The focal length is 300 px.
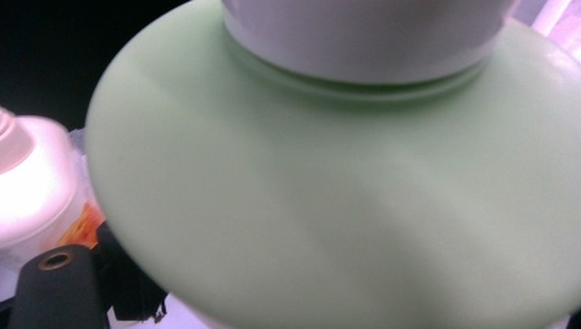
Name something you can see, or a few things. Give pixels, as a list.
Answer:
- white shoulder (33, 178)

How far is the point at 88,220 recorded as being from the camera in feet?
0.618
